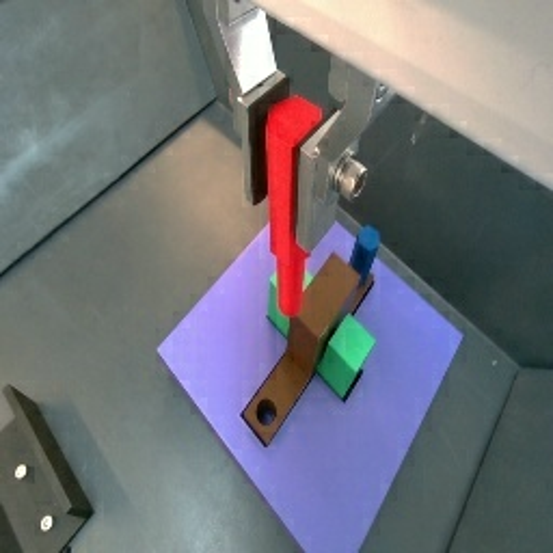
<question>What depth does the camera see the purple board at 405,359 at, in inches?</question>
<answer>13.7</answer>
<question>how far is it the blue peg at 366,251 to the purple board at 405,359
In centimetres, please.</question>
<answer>9.8</answer>
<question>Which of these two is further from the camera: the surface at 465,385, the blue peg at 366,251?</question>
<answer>surface at 465,385</answer>
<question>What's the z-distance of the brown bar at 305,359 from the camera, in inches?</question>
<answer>12.1</answer>
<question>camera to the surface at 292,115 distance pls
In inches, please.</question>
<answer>5.1</answer>
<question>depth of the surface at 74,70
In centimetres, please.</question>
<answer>46.6</answer>
